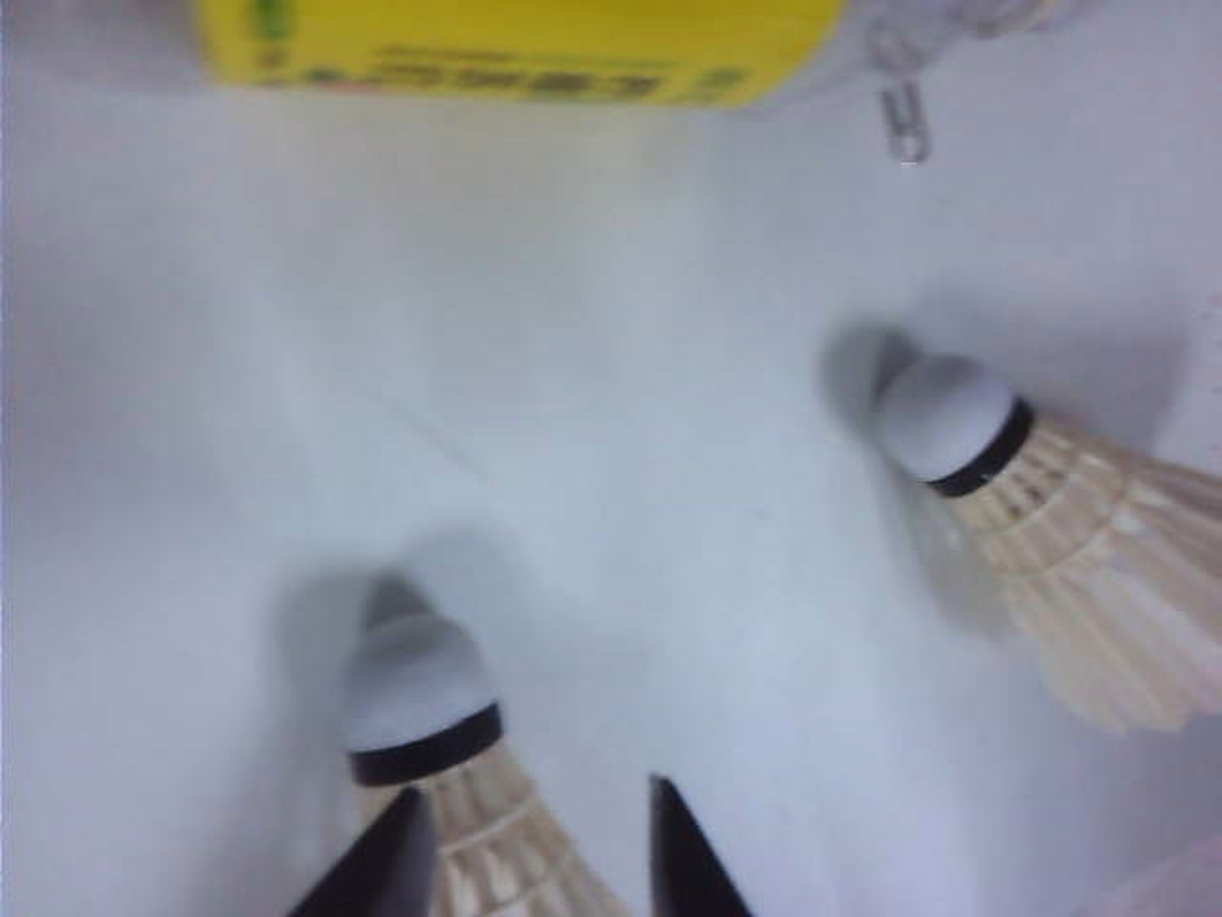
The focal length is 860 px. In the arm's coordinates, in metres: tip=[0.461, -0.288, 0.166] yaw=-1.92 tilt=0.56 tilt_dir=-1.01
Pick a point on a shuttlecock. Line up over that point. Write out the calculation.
Shuttlecock: pixel (1096, 535)
Where the gripper would land: (452, 656)
Offset right in the picture ~ 0.126 m
Offset up in the picture ~ 0.020 m
Picture right, in the arm's axes = (cos(yaw), sin(yaw)) = (cos(-1.92), sin(-1.92)) = (-0.342, -0.940)
Picture up, in the arm's axes = (-sin(yaw), cos(yaw)) = (0.940, -0.342)
Move = offset right * picture right + offset up * picture up = 0.126 * (-0.342, -0.940) + 0.020 * (0.940, -0.342) = (-0.024, -0.125) m
Target = tip + move = (0.461, -0.288) + (-0.024, -0.125) = (0.437, -0.413) m
Length of the move = sqrt((-0.024)**2 + (-0.125)**2) = 0.127 m
Already lined up (within 0.02 m)? 0.127 >= 0.02, so no
